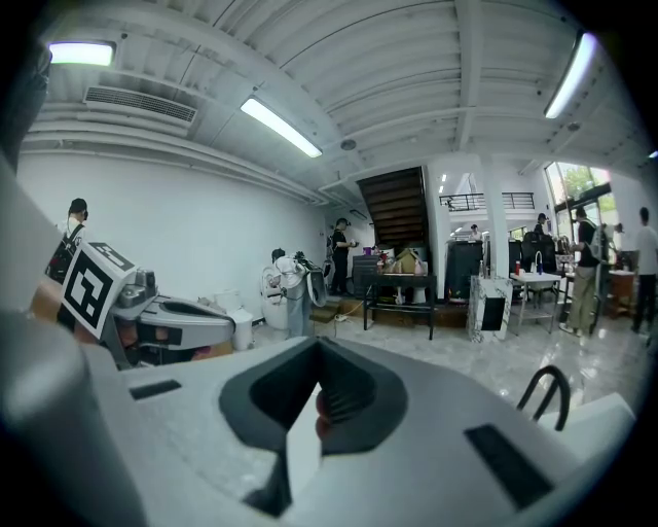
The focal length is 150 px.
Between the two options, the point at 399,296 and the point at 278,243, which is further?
the point at 278,243

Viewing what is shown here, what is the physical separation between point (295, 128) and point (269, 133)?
0.619 meters

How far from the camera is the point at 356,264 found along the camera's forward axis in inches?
114.38

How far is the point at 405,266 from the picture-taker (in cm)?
227.0

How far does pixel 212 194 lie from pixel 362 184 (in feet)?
9.146

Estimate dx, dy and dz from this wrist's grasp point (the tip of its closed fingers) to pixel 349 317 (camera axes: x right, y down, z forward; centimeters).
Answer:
(42.3, 98.3, 269.2)

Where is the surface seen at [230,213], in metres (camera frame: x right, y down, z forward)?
(-1.505, -0.763, 2.158)

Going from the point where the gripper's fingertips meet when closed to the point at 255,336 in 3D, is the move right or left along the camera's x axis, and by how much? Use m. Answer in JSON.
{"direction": "left", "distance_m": 1.089}

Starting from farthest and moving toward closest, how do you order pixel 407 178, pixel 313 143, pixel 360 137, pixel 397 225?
pixel 397 225
pixel 407 178
pixel 360 137
pixel 313 143

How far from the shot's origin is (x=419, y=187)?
279.8 cm

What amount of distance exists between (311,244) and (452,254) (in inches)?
117.77

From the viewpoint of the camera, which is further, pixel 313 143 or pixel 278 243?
pixel 278 243

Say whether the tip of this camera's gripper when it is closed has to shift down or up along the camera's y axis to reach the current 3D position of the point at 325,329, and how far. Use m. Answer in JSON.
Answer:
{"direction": "down", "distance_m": 1.021}

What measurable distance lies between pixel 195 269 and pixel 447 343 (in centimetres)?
343.0

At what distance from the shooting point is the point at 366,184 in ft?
10.128

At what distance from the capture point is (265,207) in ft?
8.908

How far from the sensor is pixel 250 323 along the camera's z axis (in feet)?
5.929

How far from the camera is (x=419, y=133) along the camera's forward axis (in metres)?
1.709

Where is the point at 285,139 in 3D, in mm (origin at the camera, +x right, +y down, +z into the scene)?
(-599, -1775, 1867)

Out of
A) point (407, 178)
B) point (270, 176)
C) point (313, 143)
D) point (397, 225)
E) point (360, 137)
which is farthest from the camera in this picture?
point (397, 225)

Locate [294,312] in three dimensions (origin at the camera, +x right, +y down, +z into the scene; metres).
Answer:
(-0.412, 0.642, 1.912)

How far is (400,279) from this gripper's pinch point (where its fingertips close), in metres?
2.075

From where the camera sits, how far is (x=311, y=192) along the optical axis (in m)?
3.029

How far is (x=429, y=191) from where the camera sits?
2464 mm

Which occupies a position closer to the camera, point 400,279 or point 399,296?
point 400,279

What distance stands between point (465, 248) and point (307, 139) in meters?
2.767

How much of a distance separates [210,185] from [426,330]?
384.9 centimetres
